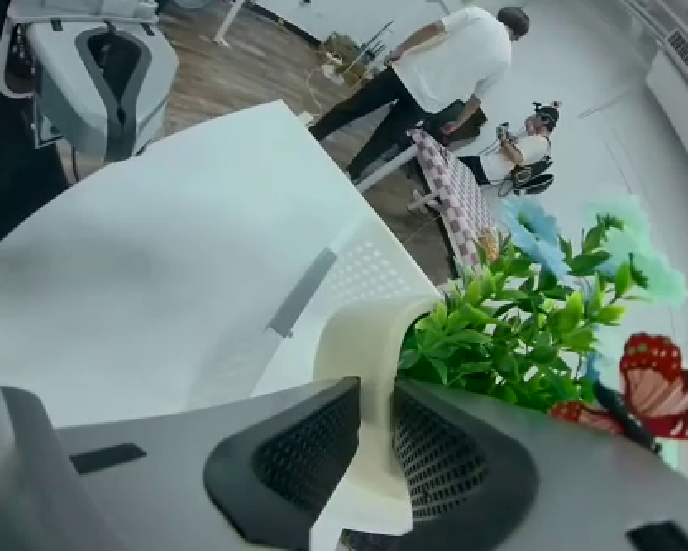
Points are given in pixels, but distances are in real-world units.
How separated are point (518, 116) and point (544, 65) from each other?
0.711 meters

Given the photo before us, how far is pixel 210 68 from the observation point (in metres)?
1.261

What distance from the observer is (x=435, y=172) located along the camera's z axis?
1.276 metres

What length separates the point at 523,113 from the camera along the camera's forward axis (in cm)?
194.8

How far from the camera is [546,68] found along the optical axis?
1.631m

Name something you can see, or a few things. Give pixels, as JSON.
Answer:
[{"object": "red butterfly", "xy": [673, 392]}, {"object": "cream pot", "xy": [356, 354]}]

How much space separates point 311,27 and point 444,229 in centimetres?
280.9

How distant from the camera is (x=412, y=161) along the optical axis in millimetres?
2866

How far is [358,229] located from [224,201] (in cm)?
29.9

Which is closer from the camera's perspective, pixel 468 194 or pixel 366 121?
pixel 468 194

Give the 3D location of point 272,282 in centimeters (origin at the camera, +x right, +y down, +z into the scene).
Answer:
(-11.4, 1.1, 39.7)

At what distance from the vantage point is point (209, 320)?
0.320 meters

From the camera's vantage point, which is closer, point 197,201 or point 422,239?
point 197,201

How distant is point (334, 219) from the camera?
20.95 inches

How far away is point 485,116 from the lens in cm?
216.8

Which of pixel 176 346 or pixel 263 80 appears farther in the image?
pixel 263 80

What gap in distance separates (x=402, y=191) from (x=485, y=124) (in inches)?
51.36

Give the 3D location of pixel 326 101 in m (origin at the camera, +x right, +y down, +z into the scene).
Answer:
(-0.200, -1.592, 2.007)
